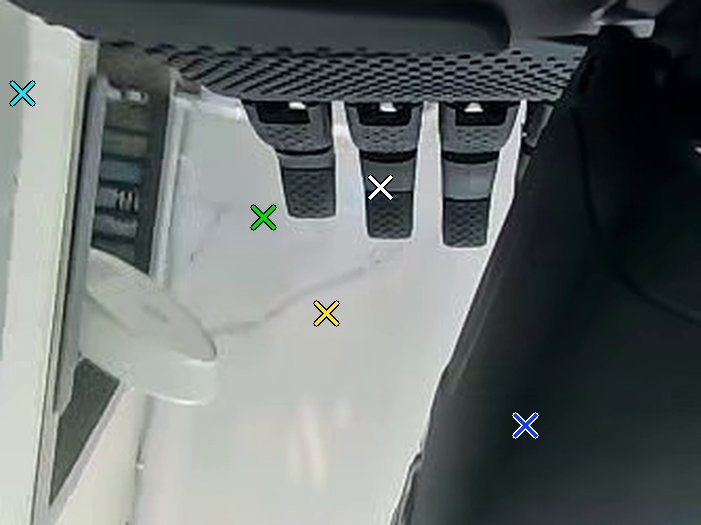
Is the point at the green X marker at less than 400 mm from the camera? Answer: No
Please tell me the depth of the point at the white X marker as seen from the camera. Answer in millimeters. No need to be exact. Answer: Estimated at 191 mm.
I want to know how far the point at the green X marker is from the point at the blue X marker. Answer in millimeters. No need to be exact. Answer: That's roughly 734 mm.
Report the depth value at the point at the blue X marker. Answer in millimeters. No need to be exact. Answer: Estimated at 62 mm.
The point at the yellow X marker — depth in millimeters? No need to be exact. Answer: Somewhere near 830 mm.
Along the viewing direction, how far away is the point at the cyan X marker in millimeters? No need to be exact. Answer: It's roughly 254 mm from the lens.
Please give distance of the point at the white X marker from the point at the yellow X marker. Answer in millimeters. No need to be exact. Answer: Around 646 mm.
